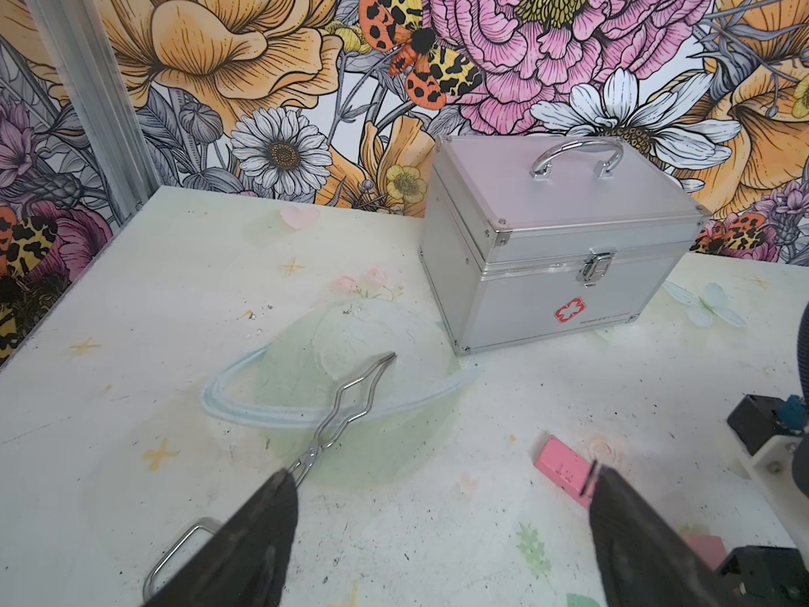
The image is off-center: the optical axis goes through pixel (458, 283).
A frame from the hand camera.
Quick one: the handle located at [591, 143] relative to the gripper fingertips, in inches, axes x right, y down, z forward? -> (5.9, -7.0, 11.9)
